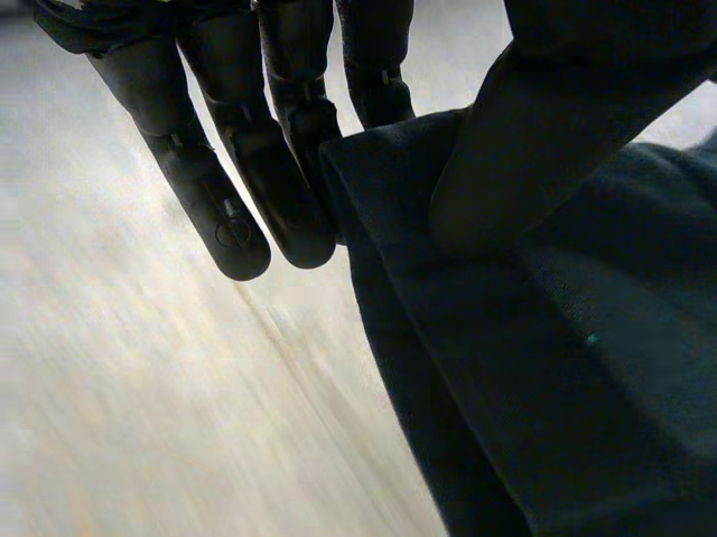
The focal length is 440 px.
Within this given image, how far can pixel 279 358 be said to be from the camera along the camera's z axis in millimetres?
741

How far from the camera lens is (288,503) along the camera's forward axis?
622 millimetres

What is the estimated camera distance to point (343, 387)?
2.381 ft

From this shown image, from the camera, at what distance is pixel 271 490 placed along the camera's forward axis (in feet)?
2.062

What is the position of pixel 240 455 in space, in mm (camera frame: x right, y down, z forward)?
(-177, 273, 649)

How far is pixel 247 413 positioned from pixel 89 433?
0.227m

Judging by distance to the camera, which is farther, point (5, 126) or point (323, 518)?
point (5, 126)

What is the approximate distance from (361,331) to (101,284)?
1.546 feet

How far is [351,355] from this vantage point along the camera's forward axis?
75.9cm

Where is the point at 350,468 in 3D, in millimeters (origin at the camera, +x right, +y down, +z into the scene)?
(-14, 295, 659)

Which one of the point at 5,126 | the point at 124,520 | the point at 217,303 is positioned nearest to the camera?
the point at 124,520

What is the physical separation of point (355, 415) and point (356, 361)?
91mm

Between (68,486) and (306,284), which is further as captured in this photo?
(306,284)

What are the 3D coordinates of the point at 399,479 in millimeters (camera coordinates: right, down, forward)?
(60, 312, 658)

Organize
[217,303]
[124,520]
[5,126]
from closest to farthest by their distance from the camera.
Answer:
[124,520] < [217,303] < [5,126]

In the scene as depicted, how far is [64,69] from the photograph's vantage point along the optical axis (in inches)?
43.58

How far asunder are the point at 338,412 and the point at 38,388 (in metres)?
0.463

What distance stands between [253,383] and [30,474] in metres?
0.320

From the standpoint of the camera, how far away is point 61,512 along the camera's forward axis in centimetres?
58.4

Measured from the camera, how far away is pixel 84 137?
98.3 centimetres

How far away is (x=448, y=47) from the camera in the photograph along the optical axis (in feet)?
4.392

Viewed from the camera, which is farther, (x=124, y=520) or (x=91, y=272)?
(x=91, y=272)

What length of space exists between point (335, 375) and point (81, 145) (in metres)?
0.769
